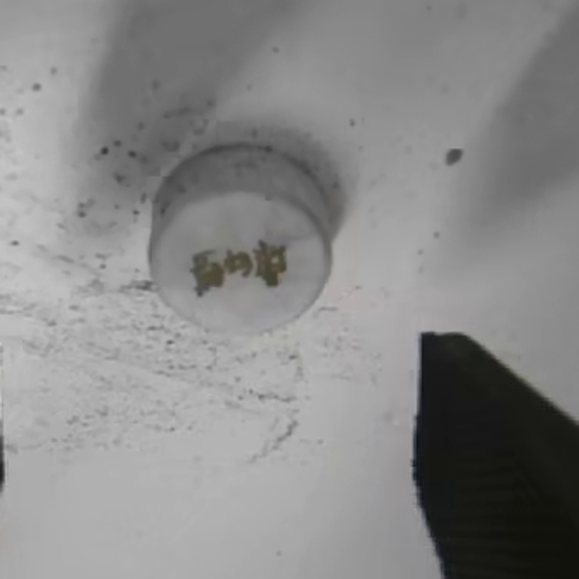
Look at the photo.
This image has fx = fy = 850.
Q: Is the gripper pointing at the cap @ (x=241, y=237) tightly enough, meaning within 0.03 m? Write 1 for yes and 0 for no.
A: 1
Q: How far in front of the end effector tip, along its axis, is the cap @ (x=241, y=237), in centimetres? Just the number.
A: 1.6
